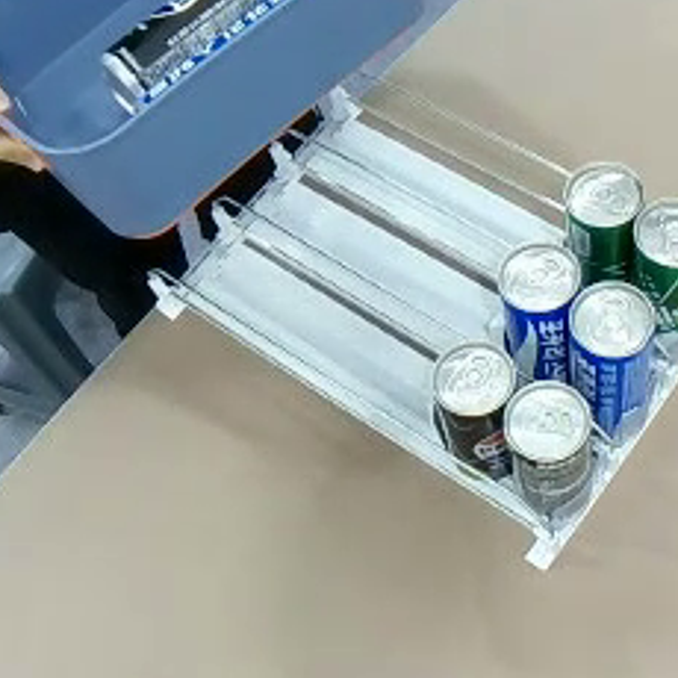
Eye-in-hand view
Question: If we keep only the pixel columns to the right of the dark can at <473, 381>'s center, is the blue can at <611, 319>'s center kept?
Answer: yes

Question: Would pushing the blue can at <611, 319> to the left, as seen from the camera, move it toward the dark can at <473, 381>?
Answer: yes

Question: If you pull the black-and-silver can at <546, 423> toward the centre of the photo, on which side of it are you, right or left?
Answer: left

